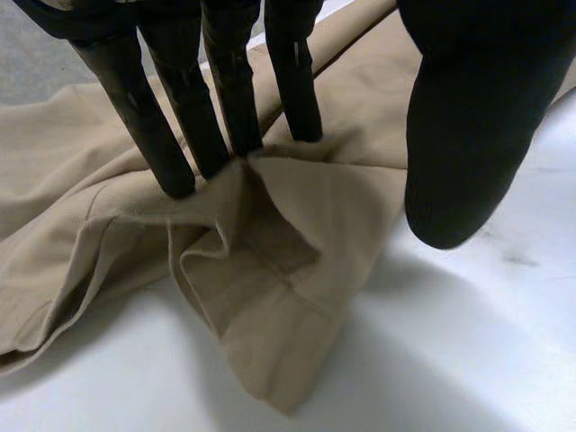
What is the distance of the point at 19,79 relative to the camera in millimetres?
547

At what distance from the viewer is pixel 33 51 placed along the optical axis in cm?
54.6

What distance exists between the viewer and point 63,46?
565 mm
